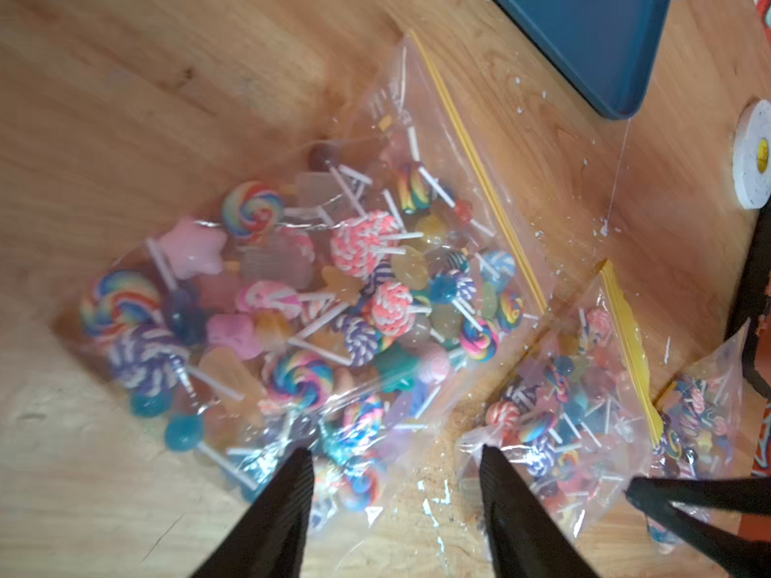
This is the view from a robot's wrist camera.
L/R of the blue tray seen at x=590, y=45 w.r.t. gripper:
right
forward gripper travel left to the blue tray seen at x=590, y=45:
230 millimetres
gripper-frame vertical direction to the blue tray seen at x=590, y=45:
up
